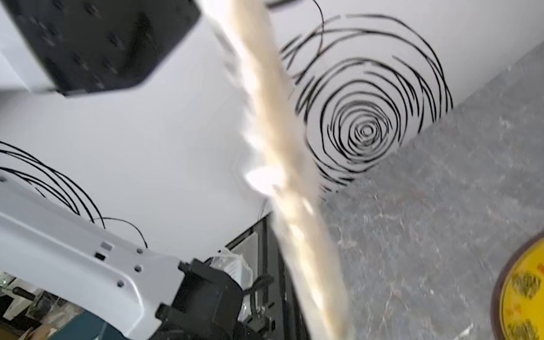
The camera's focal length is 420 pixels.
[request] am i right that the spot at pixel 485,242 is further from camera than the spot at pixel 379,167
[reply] no
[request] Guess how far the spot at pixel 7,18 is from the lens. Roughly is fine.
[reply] approx. 9 inches
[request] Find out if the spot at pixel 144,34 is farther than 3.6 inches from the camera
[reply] yes
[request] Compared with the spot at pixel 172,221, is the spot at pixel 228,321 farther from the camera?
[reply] no
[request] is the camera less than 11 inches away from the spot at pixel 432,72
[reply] no
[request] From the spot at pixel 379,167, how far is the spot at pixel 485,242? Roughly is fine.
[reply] approx. 10 inches
